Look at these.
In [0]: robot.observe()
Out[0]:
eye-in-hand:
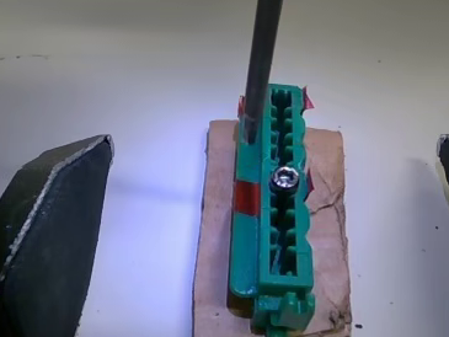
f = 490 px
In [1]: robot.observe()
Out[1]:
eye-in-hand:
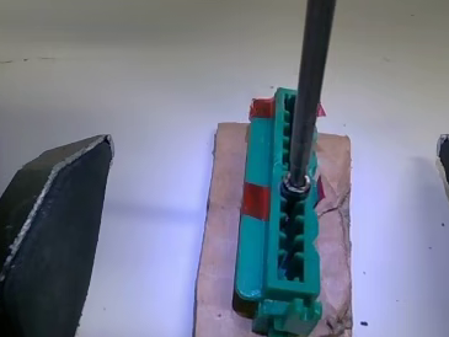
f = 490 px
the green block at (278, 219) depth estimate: 9 cm
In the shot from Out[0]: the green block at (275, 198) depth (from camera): 9 cm
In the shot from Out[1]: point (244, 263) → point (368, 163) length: 4 cm
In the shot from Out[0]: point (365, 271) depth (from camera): 9 cm
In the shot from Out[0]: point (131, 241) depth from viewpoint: 10 cm
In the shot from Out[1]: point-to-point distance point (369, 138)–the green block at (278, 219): 4 cm
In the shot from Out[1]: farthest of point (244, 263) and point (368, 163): point (368, 163)
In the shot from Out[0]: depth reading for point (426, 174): 11 cm
